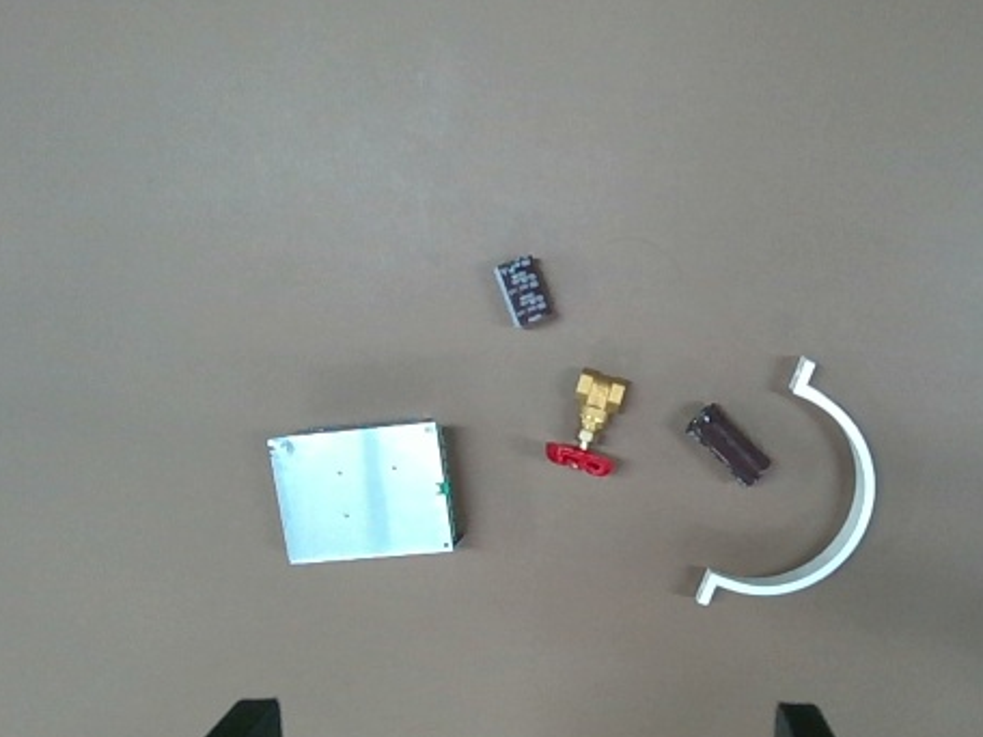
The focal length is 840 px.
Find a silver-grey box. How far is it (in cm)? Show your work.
Pixel: (361, 490)
Edges: (279, 500), (449, 485)
Size in pixels = sqrt((449 - 279)^2 + (500 - 485)^2) = 171 px
Real size: about 13.2 cm
Depth = focal length * real size / size in pixels = 840 * 13.2 / 171 = 64.8 cm
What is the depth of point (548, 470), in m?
0.65
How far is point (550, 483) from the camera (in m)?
0.65
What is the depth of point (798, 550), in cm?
64.2
